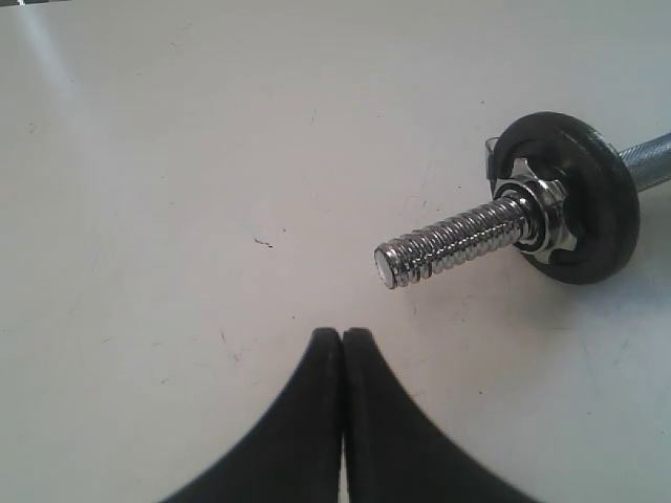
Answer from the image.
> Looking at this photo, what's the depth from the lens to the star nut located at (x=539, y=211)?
24.9 cm
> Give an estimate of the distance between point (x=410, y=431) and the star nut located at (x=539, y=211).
19.8 cm
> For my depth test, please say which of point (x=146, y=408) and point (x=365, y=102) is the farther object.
point (x=365, y=102)
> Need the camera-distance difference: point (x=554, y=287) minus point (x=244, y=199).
-7.0 cm
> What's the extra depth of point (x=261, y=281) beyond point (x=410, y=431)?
22.2 cm
